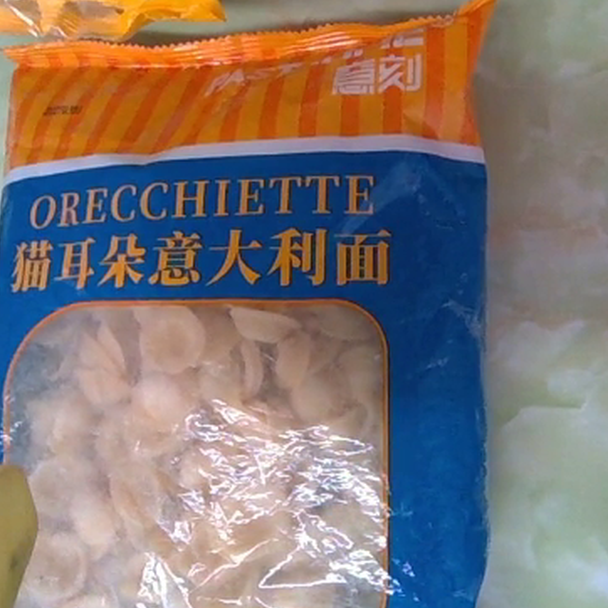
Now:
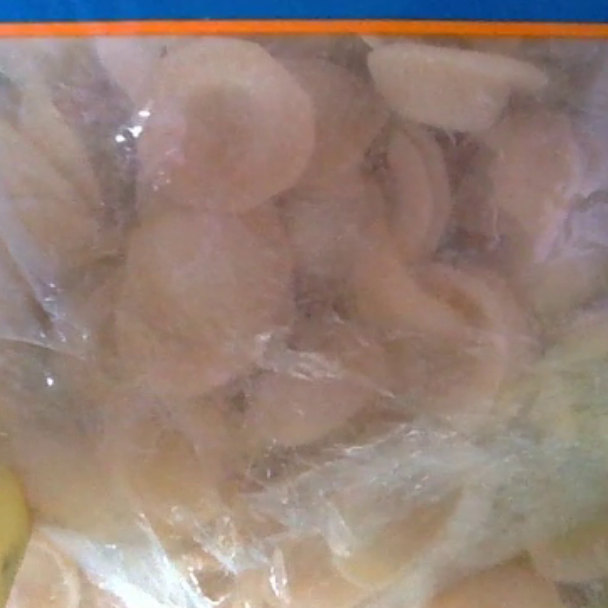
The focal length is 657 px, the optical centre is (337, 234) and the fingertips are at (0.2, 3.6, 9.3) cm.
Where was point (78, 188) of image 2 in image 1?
[117, 367]
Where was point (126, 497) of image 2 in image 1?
[119, 513]
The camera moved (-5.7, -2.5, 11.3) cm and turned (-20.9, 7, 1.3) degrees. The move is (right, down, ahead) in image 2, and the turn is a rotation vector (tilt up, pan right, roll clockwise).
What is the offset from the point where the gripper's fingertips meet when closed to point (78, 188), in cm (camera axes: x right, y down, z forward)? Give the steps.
In image 1: (117, 367)
Lens distortion: too large to triangulate
Estimated depth ≈ 8.0 cm
Right of the camera = (x - centre x) * depth / focal length = (78 - 337) * 8.0 / 657 = -3.2 cm
Down from the camera = (y - centre y) * depth / focal length = (188 - 234) * 8.0 / 657 = -0.6 cm
Offset = (right, down, depth) - fingertips = (-3.2, -0.6, 8.0) - (0.2, 3.6, 9.3) = (-3.4, -4.2, -1.3) cm
Is that point where the fingertips would close? no
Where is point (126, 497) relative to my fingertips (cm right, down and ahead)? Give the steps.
In image 1: (119, 513)
Lens distortion: small
With the camera's turn undone = (119, 513) rotated by (20.9, -7, -1.3) degrees = (51, 270)
Shift in y = 270 - 497 = -227 px
Pixels from centre = 270 - 234 = 36 px
Depth = (focal length * move down - pixels from centre * move ahead) / shift = (657 * (-2.5) - 36 * 11.3) / (-227) = (-1642.5 - 406.8) / (-227) = -2049.3 / (-227) = 9.0 cm
Right of the camera = (x - centre x) * depth / focal length = (126 - 337) * 9.0 / 657 = -2.9 cm
Down from the camera = (y - centre y) * depth / focal length = (497 - 234) * 9.0 / 657 = 3.6 cm
Offset = (right, down, depth) - fingertips = (-2.9, 3.6, 9.0) - (0.2, 3.6, 9.3) = (-3.1, 0.0, -0.3) cm
Is that point where the fingertips would close? maybe
